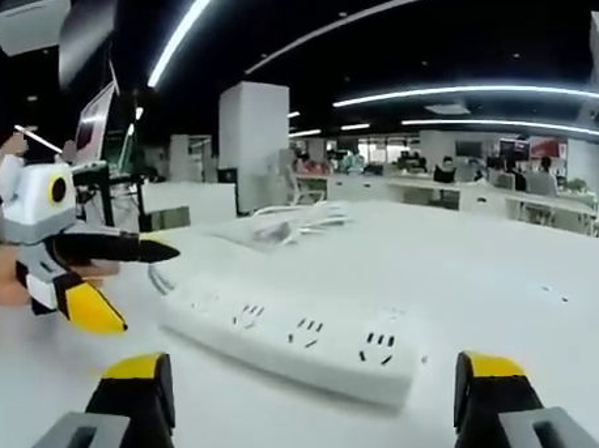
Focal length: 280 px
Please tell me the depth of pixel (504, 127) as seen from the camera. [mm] 3839 mm
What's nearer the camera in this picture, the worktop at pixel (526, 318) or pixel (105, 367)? pixel (105, 367)
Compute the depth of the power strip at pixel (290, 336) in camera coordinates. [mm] 158 mm
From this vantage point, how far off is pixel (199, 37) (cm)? 297.0 cm
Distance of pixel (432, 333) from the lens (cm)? 18.9 cm
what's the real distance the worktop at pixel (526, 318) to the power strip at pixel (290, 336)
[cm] 21.9 cm
